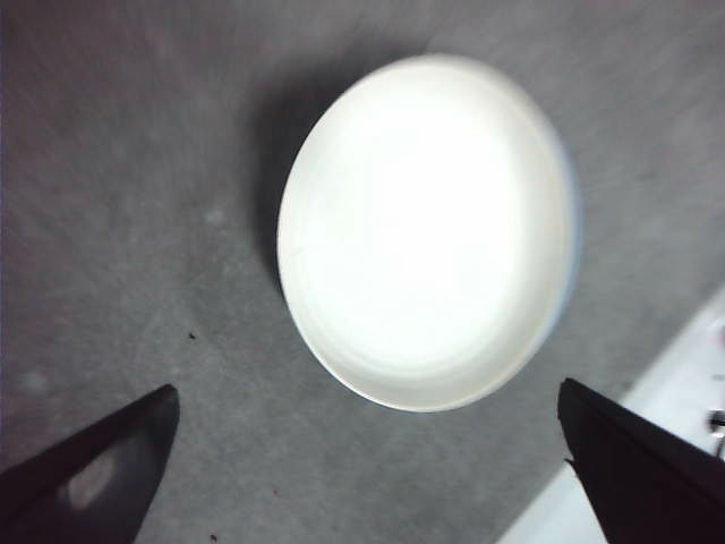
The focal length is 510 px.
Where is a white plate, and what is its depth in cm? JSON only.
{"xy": [428, 238], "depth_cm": 33.9}
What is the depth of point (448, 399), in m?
0.328
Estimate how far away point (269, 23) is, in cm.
30.2
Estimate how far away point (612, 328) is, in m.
0.404
